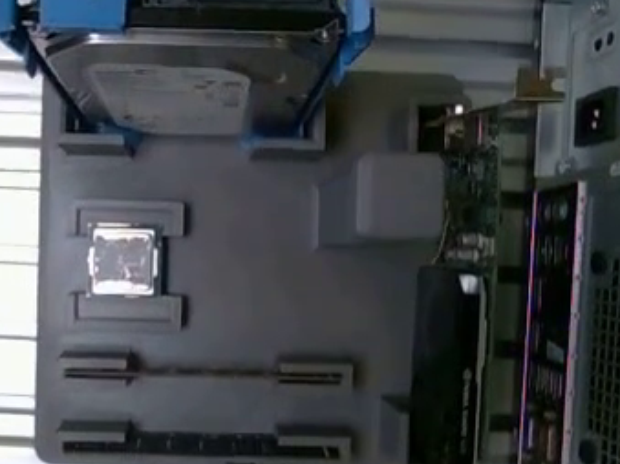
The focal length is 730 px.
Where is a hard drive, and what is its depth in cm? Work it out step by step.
Location: (171, 57)
Endpoints: (8, 44), (344, 68)
Apparent span = sqrt((344 - 8)^2 + (68 - 44)^2) = 337 px
Physical span: about 11.3 cm
Depth = focal length * physical span / apparent span = 730 * 11.3 / 337 = 24.5 cm
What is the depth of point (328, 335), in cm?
37.1
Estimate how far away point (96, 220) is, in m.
0.36
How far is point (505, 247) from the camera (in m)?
0.38
